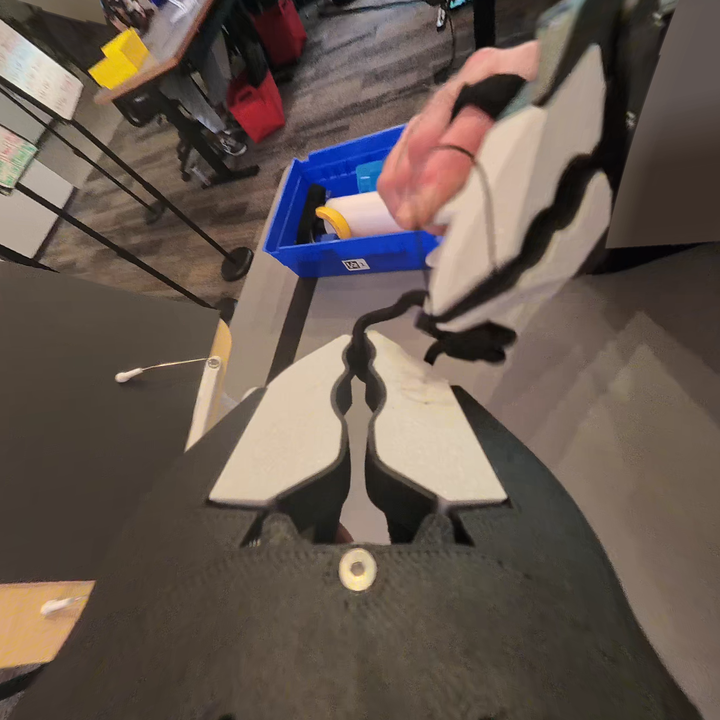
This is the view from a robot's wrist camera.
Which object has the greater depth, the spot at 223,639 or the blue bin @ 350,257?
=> The blue bin @ 350,257
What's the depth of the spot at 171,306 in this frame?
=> Around 36.5cm
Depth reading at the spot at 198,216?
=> Around 232.8cm
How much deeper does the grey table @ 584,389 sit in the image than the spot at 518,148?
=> Around 26.6cm
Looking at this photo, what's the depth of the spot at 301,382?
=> Around 9.6cm
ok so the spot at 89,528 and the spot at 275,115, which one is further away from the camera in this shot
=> The spot at 275,115
